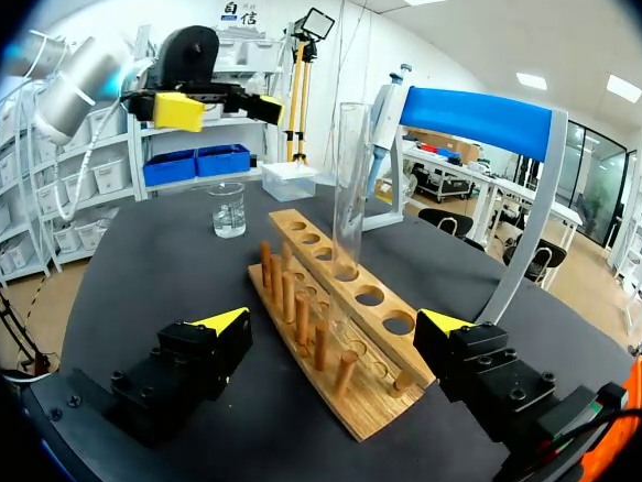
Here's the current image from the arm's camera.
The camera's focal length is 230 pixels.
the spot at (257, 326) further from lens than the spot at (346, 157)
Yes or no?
yes

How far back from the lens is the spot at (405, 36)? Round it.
87 inches

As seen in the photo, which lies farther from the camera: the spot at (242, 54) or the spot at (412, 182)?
the spot at (412, 182)

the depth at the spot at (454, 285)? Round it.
12 inches

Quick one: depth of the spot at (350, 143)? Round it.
5 inches

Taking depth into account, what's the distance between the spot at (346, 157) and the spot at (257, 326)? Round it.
8 inches

